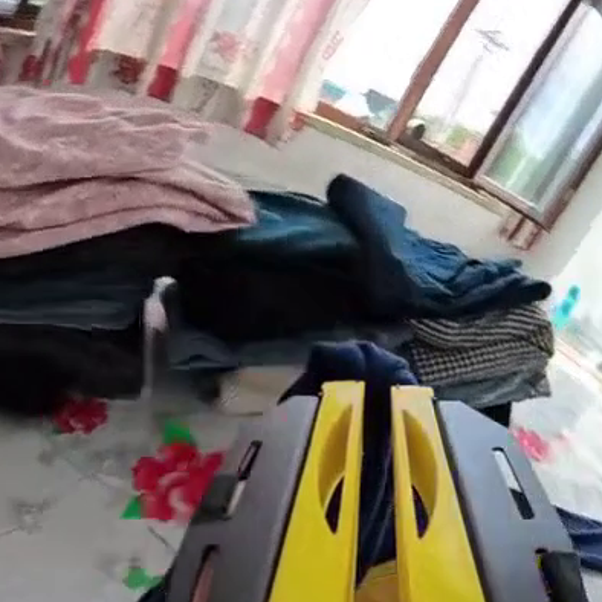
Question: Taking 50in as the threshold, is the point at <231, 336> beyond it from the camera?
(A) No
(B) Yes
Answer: A

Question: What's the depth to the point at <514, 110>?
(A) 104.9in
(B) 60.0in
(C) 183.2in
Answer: A

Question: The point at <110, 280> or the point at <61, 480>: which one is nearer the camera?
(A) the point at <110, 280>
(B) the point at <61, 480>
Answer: B

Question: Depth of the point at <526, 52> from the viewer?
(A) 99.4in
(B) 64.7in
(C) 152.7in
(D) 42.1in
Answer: A

